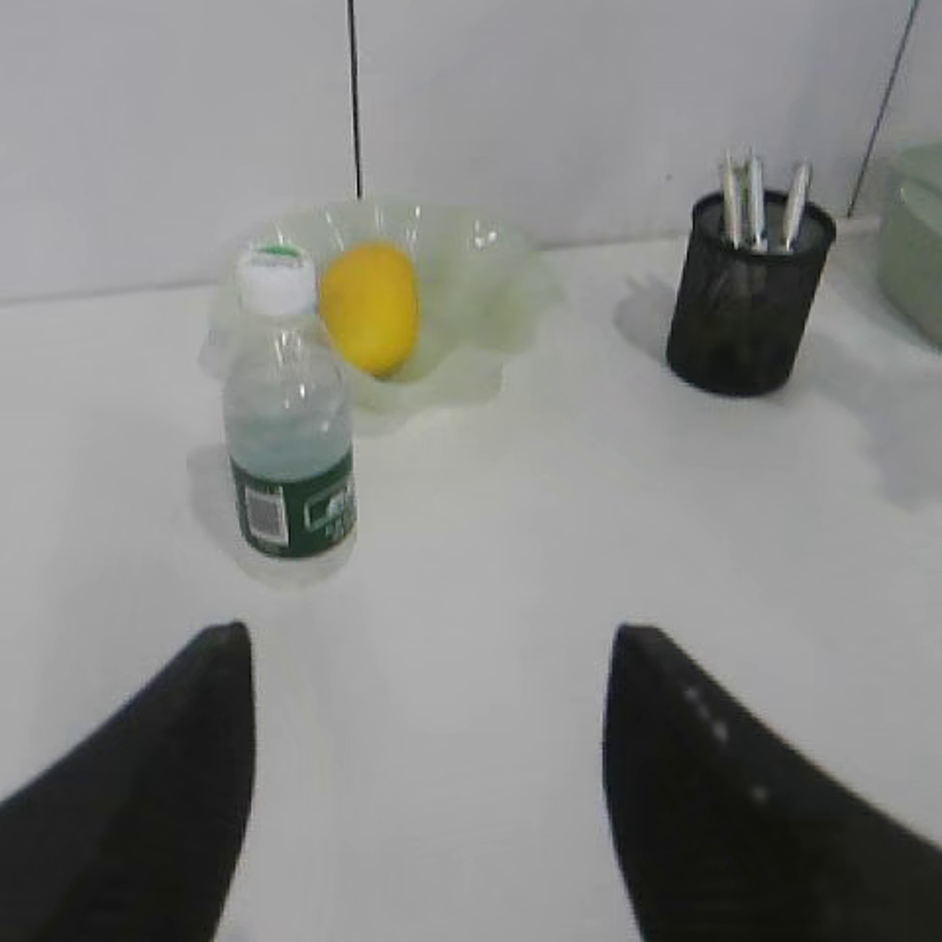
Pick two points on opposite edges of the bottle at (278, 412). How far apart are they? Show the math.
True span ≈ 5.6 cm
Edges: (224, 416), (347, 409)
Span in the image = sqrt((347 - 224)^2 + (416 - 409)^2) = 123 px
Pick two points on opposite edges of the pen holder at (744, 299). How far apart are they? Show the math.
True span ≈ 7.5 cm
Edges: (681, 282), (810, 307)
Span in the image = sqrt((810 - 681)^2 + (307 - 282)^2) = 131 px
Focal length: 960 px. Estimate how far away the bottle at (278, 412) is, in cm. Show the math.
Depth = focal length * true span / span in the image = 960 * 5.6 / 123 = 43.7 cm
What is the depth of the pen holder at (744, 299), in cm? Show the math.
Depth = focal length * true span / span in the image = 960 * 7.5 / 131 = 55.0 cm
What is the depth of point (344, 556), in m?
0.495
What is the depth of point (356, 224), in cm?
66.8
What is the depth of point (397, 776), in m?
0.411
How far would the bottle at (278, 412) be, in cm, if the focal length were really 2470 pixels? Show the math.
Depth = focal length * true span / span in the image = 2470 * 5.6 / 123 = 112.5 cm
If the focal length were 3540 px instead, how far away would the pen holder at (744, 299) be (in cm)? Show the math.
Depth = focal length * true span / span in the image = 3540 * 7.5 / 131 = 202.7 cm
